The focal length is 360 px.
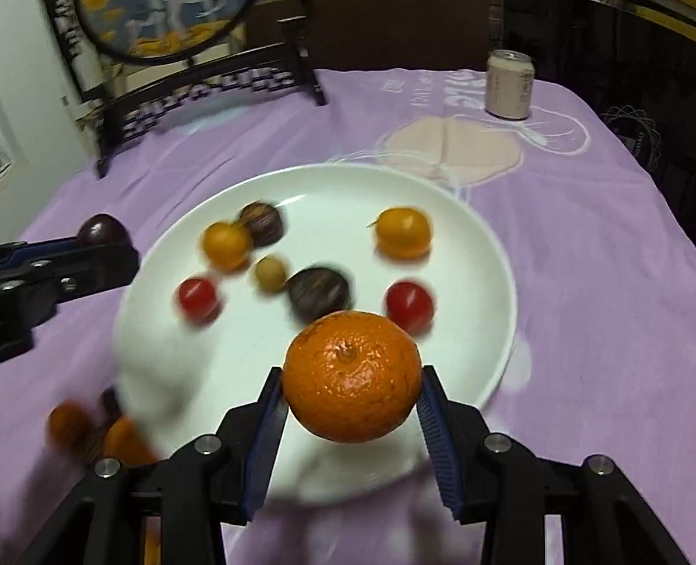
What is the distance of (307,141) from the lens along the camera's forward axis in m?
0.403

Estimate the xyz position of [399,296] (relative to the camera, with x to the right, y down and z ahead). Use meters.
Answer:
(0.028, 0.008, 0.197)

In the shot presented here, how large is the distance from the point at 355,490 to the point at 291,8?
129.9 centimetres

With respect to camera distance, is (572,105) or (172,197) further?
(572,105)

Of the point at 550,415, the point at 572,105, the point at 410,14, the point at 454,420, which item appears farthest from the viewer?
the point at 410,14

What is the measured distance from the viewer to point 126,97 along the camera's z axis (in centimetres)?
44.5

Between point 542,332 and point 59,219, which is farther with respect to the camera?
point 59,219

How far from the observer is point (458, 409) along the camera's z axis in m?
0.088

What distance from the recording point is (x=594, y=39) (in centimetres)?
162.6

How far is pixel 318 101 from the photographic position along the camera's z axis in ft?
1.599

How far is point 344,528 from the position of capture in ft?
0.477

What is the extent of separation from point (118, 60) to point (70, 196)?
0.741 feet

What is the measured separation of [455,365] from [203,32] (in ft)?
1.817

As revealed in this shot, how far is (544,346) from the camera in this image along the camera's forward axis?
0.194 m

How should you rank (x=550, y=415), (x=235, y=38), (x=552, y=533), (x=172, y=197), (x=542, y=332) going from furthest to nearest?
1. (x=235, y=38)
2. (x=172, y=197)
3. (x=542, y=332)
4. (x=550, y=415)
5. (x=552, y=533)

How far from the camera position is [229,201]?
0.932ft

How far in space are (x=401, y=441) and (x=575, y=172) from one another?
1.051 ft

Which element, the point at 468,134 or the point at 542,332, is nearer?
the point at 542,332

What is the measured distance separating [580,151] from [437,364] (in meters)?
0.329

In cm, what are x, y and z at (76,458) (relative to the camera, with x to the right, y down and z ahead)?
(-17.4, 11.1, 15.8)

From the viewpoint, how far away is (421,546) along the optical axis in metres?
0.134

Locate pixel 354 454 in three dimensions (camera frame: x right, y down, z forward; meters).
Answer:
(0.003, 0.084, 0.161)

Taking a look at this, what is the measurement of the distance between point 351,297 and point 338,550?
15.3cm
